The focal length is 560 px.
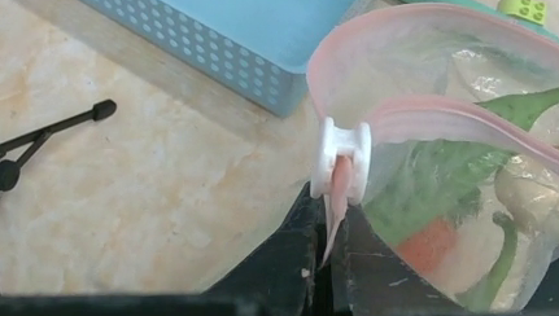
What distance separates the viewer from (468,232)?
0.620 ft

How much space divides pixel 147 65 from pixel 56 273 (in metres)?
0.198

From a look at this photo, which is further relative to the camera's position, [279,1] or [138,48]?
[279,1]

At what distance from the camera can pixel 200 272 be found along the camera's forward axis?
0.443 m

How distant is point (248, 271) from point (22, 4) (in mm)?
533

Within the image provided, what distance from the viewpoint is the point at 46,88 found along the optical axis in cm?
50.2

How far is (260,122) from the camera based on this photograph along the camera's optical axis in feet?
1.665

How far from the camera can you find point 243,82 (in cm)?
49.4

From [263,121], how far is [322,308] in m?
0.424

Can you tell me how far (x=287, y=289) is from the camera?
0.083 metres

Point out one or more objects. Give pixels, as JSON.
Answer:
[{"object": "pink zipper", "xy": [496, 119]}]

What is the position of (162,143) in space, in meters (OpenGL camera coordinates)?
(-0.098, 0.013, -0.489)

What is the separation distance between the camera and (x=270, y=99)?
0.489 metres

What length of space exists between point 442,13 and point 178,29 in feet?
1.093

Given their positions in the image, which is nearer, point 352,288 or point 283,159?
point 352,288

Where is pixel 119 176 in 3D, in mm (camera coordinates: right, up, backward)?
(-129, -15, -472)

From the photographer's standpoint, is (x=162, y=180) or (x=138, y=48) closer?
(x=162, y=180)

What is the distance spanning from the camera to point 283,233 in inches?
4.27
